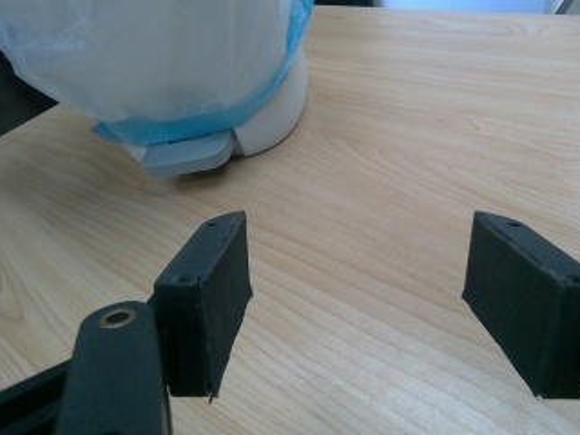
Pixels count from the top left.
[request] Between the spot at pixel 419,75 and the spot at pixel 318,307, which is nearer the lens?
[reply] Of the two, the spot at pixel 318,307 and the spot at pixel 419,75, the one nearest the camera is the spot at pixel 318,307.
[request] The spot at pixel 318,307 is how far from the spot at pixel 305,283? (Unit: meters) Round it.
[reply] The distance separating the spot at pixel 305,283 and the spot at pixel 318,307 is roughly 0.02 m.
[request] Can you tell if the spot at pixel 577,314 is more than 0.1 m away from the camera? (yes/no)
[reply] no
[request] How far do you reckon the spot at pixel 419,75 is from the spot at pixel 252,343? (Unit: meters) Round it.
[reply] The spot at pixel 419,75 and the spot at pixel 252,343 are 0.28 m apart.
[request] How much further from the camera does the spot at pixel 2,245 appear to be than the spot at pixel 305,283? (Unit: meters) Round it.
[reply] The depth of the spot at pixel 2,245 exceeds that of the spot at pixel 305,283 by 0.10 m.
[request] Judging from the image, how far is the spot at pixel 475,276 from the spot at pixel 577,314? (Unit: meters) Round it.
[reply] The spot at pixel 475,276 and the spot at pixel 577,314 sit about 0.03 m from each other.
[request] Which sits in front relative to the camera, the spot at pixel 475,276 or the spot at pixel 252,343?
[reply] The nearer to the camera, of the spot at pixel 475,276 and the spot at pixel 252,343, is the spot at pixel 475,276.
